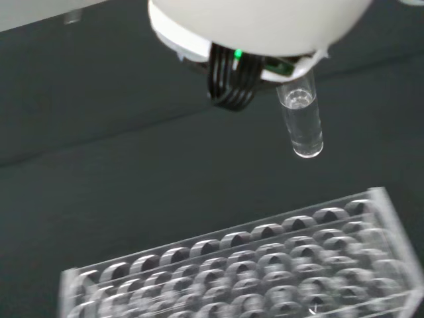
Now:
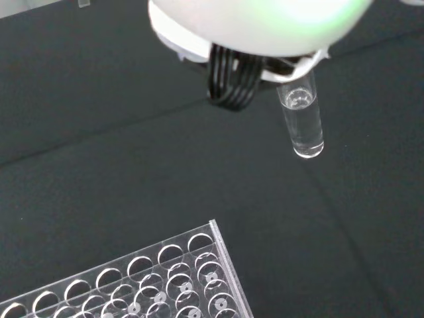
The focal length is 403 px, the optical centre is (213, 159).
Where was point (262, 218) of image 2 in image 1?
[411, 196]
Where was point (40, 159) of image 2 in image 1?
[177, 125]
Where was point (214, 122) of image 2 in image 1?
[353, 96]
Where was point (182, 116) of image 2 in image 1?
[317, 89]
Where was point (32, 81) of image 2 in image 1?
[165, 52]
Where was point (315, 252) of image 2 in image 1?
out of view
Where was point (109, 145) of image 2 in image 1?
[243, 114]
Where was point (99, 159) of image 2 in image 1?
[233, 127]
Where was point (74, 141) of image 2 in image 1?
[208, 109]
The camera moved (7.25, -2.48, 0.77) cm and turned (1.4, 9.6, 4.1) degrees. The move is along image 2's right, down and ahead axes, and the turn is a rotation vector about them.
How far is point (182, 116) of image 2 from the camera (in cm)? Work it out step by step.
Match in image 1: (317, 89)
Lens distortion: small
Corrected for the turn = (317, 89) rotated by (-1.4, -9.6, -4.1) degrees = (242, 96)
Parallax in x = 242 - 182 = 60 px
Pixels from centre = 242 - 213 = 29 px
Depth = (focal length * move right - pixels from centre * move ahead) / parallax = (403 * 7.25 - 29 * 0.77) / 60 = (2921.75 - 22.33) / 60 = 2899.42 / 60 = 48.3 cm
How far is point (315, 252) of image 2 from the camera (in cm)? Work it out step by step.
Match in image 1: out of view, so can't triangulate
Depth by eye ~ 37.0 cm
